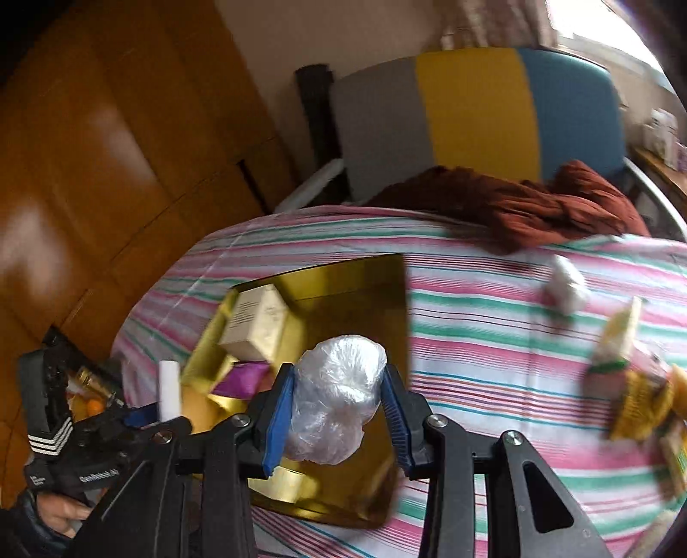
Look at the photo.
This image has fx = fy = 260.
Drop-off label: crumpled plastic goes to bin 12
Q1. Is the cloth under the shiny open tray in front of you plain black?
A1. No, the cloth under the tray is striped in white, pink and green.

Q2. Tell me how far into the scene the spot at <340, 370> sits, measured from the camera.
A2. 0.109 m

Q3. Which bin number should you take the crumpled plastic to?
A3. Bin 12

Q4. Is the spot at <241, 150> in excess of 0.54 m from the lens? True or false?
A4. true

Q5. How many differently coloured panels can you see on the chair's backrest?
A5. Three panels

Q6. Which of these two is further from the camera: the white wad at <564, 285>, the red-brown garment at <515, 201>?
A6. the red-brown garment

Q7. Need depth of the gold box at <352, 292> from the camera.
A7. 0.363 m

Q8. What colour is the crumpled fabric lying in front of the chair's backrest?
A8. The crumpled fabric is reddish-brown.

